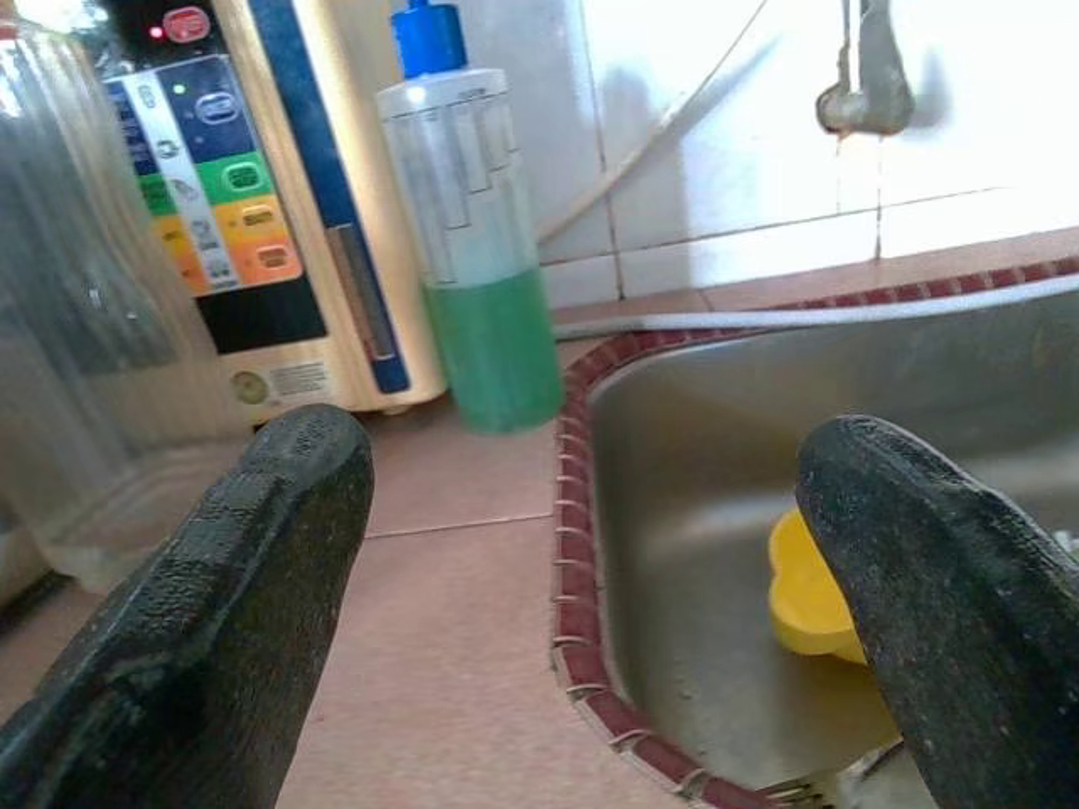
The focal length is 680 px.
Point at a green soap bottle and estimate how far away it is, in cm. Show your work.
Location: (481, 253)
Endpoints: (413, 226), (527, 205)
Size in pixels = √((527 - 413)² + (226 - 205)²) = 116 px
Real size ≈ 5.5 cm
Depth = focal length · real size / size in pixels = 680 · 5.5 / 116 = 32.2 cm
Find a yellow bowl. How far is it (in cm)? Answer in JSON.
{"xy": [811, 590], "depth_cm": 36.6}
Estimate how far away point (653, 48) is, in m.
0.445
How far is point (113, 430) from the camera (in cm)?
26.2
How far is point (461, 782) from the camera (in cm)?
18.1
